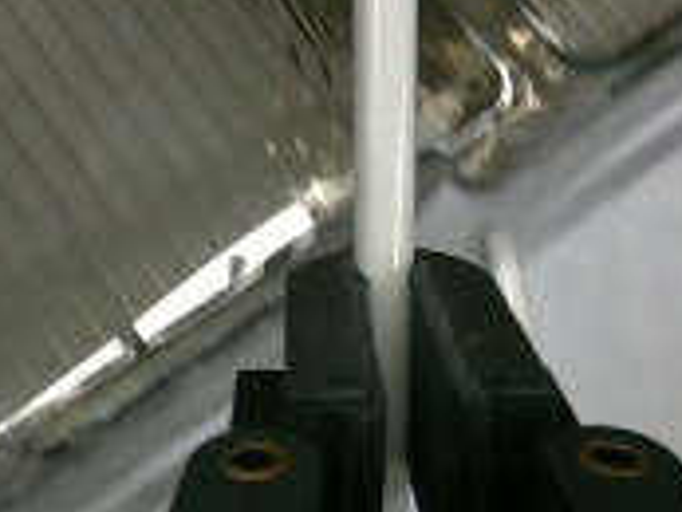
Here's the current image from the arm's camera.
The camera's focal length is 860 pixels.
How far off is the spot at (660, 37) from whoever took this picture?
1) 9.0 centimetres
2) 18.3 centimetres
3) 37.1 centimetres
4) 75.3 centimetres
2
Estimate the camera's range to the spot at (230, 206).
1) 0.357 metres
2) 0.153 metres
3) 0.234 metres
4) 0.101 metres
3
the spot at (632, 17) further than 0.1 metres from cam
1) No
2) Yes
2
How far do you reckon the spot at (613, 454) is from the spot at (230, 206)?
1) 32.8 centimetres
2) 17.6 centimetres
2
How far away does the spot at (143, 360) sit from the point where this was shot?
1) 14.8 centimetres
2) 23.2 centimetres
1
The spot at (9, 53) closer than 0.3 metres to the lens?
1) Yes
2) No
1
